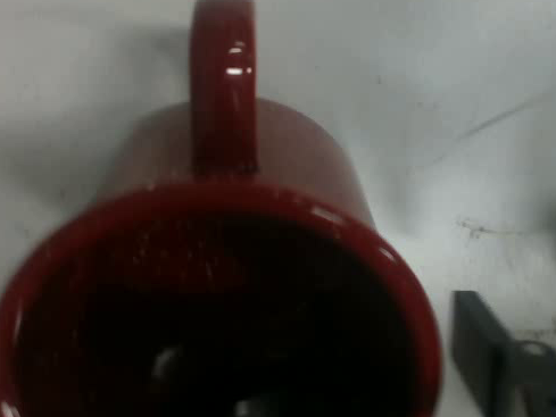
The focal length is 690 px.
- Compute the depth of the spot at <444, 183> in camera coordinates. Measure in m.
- Approximately 0.227 meters.
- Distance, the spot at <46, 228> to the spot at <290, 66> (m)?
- About 0.097 meters apart.
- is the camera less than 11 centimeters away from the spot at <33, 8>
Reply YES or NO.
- NO
